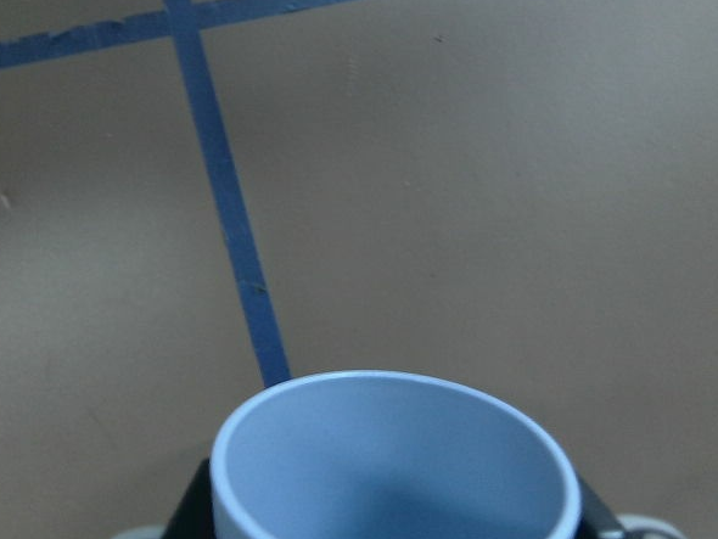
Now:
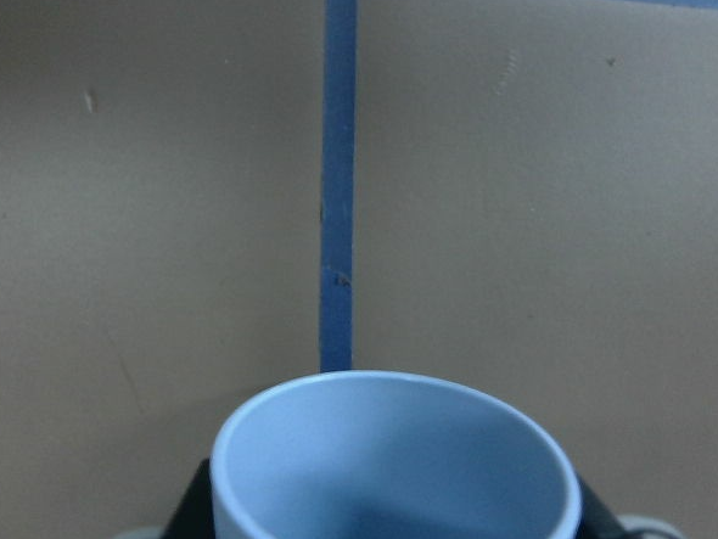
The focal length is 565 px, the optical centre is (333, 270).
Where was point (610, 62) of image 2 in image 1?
[439, 39]
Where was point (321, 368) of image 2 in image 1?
[261, 368]
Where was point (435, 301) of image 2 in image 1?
[343, 284]
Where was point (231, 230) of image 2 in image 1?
[151, 273]
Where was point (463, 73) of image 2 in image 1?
[313, 86]
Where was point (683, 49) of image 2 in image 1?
[500, 9]
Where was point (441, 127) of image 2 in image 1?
[307, 136]
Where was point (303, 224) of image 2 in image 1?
[211, 251]
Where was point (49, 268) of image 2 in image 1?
[7, 347]
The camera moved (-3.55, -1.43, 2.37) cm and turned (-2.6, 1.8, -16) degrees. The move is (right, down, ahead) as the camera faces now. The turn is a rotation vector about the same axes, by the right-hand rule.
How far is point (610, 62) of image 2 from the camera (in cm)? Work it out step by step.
Same point in image 1: (439, 39)
Lens distortion: small
Corrected for the turn = (439, 39) rotated by (2.6, -1.8, 16) degrees = (486, 47)
Shift in x = 486 - 610 = -124 px
Pixels from centre = 486 - 333 = 153 px
Depth = (focal length · move right - pixels from centre · move ahead) / shift = (565 · (-3.55) - 153 · 2.37) / (-124) = (-2005.75 - 362.61) / (-124) = -2368.36 / (-124) = 19.1 cm
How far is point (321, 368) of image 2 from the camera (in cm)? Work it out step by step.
Same point in image 1: (261, 368)
Lens distortion: small
Corrected for the turn = (261, 368) rotated by (2.6, -1.8, 16) degrees = (223, 317)
Shift in x = 223 - 321 = -98 px
Pixels from centre = 223 - 333 = -110 px
Depth = (focal length · move right - pixels from centre · move ahead) / shift = (565 · (-3.55) - (-110) · 2.37) / (-98) = (-2005.75 - (-260.7)) / (-98) = -1745.05 / (-98) = 17.8 cm
